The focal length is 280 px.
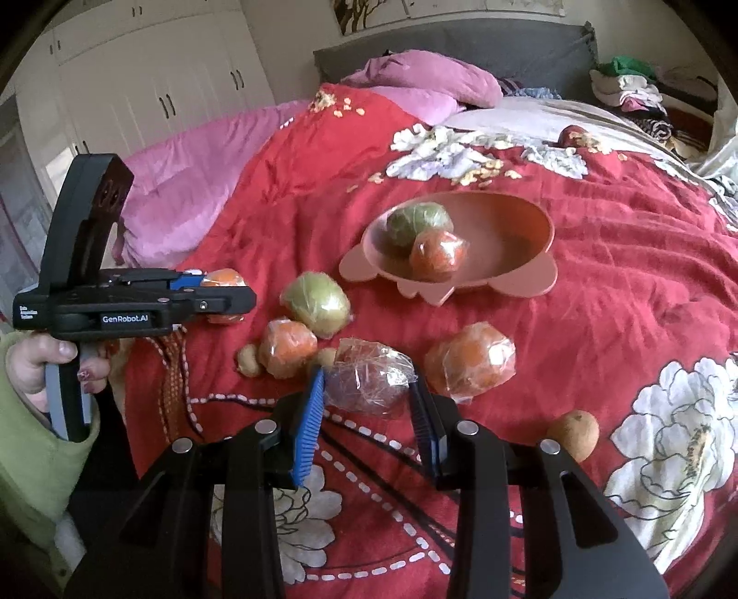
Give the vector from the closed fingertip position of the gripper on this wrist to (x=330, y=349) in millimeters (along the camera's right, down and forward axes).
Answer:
(-22, -9, 37)

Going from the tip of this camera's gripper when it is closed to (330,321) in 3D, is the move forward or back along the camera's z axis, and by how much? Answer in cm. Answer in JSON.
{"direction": "forward", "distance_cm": 5.0}

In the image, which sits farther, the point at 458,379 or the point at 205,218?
the point at 205,218

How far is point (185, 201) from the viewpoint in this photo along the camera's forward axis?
14.41 inches

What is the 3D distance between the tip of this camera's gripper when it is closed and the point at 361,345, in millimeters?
24

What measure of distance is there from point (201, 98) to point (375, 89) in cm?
216.4

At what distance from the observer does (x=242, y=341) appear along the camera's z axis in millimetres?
206

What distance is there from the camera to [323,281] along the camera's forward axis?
187 mm

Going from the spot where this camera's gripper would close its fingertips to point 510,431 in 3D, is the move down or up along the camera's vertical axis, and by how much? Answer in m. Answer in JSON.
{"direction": "down", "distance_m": 0.024}

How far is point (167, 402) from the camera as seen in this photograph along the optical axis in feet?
0.592

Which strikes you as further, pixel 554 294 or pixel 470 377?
pixel 554 294

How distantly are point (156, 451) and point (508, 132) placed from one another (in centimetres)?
78.0

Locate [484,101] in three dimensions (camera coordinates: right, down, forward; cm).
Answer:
(44.2, -75.3, 78.2)

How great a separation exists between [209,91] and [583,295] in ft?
9.190

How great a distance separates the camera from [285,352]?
16.4 cm

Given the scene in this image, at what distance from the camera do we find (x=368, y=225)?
0.272m

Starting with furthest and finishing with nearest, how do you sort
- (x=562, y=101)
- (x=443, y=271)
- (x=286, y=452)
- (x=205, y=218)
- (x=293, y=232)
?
(x=562, y=101) > (x=205, y=218) > (x=293, y=232) > (x=443, y=271) > (x=286, y=452)

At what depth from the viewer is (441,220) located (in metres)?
0.211

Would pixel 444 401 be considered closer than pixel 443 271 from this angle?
Yes

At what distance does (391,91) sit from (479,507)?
0.741 metres

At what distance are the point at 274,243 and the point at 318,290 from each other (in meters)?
0.154

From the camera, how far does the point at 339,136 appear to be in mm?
419

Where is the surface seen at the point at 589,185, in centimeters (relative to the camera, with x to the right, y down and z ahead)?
(24.7, -13.0, 21.9)

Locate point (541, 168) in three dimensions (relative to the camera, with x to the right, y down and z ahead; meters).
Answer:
(0.218, -0.168, 0.272)

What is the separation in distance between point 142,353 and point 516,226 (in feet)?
1.270

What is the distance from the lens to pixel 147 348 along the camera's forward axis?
23.8 cm

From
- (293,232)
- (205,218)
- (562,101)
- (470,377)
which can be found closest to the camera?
(470,377)
